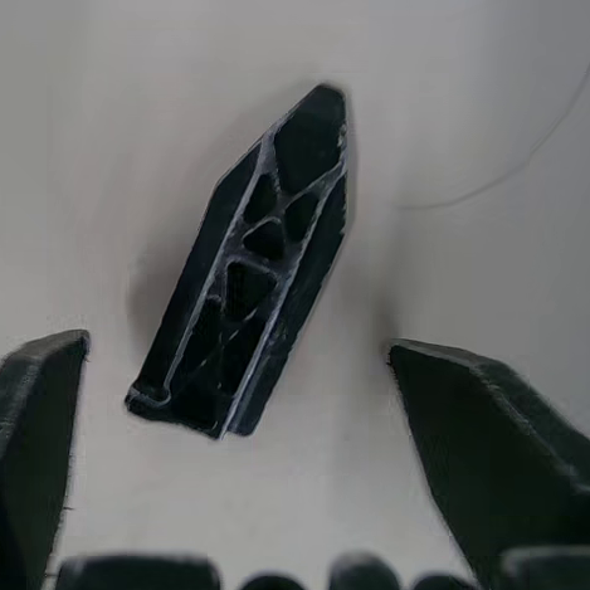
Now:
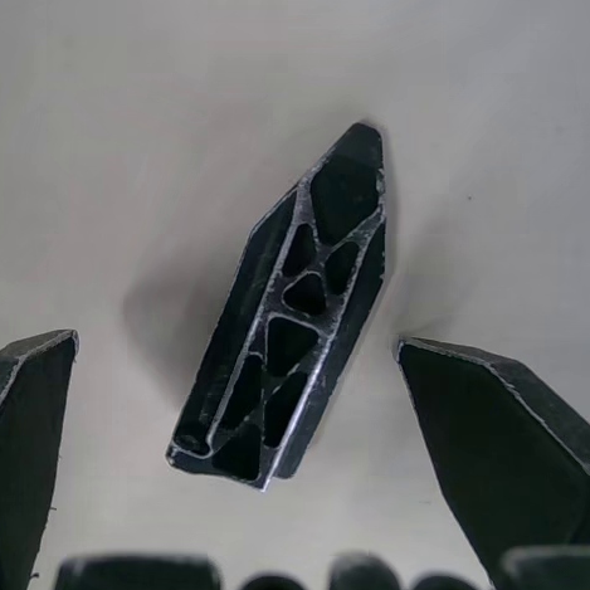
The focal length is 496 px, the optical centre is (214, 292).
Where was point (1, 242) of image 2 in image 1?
out of view
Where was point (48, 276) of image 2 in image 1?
out of view
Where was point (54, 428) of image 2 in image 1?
on the gripper
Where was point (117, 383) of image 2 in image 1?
out of view
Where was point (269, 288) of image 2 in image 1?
moved
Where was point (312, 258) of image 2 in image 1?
moved
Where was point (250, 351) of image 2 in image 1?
moved
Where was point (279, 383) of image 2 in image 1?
moved
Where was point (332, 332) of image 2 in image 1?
moved
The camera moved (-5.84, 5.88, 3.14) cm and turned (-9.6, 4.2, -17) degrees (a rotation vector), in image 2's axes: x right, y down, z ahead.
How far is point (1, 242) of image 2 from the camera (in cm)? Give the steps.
In image 1: out of view, so can't triangulate
Depth by eye ≈ 11.9 cm
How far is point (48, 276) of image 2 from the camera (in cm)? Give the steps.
In image 1: out of view, so can't triangulate
Depth by eye ≈ 11.8 cm
